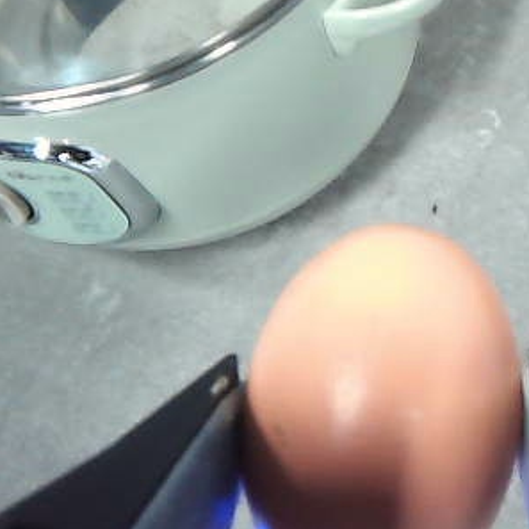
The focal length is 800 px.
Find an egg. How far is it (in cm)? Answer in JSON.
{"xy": [385, 392], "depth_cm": 10.4}
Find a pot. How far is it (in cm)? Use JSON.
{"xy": [130, 13], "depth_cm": 43.8}
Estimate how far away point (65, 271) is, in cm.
39.7
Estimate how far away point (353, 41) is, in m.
0.305
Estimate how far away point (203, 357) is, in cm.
36.9
